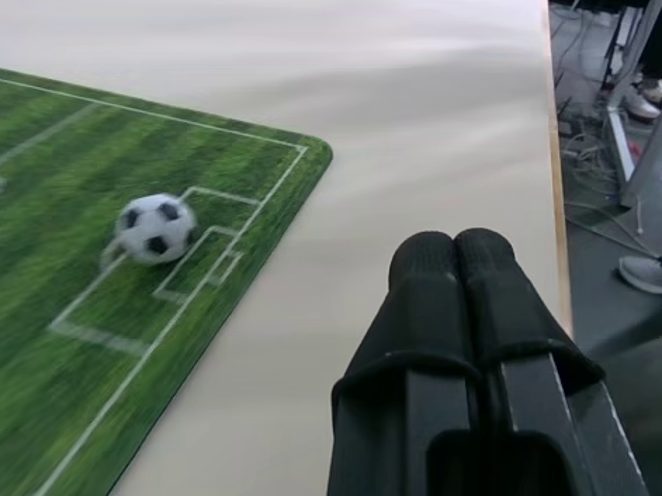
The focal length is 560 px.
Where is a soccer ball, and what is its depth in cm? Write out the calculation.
Position in the image: (156, 225)
Endpoints: (117, 235), (196, 222)
Apparent span = √((196 - 117)² + (235 - 222)²) = 80 px
Actual span ≈ 2.4 cm
Distance = focal length · actual span / apparent span = 560 · 2.4 / 80 = 16.8 cm
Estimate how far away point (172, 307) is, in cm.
15.9
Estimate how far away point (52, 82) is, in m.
0.259
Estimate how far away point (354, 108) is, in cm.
28.6
